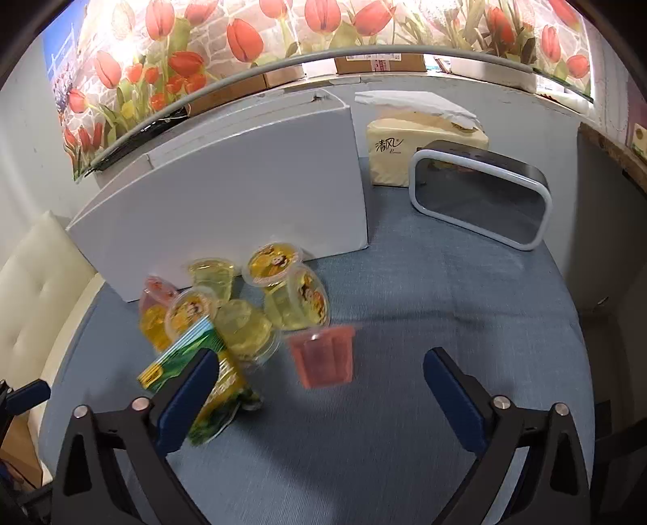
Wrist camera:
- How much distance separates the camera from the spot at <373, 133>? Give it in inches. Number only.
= 9.0
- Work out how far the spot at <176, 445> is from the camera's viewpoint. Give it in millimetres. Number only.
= 61
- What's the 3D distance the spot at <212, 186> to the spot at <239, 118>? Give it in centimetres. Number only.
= 20.3
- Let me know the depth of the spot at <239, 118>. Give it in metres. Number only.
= 0.277
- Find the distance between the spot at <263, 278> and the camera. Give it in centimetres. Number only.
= 17.0
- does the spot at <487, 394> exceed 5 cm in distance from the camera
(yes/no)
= yes
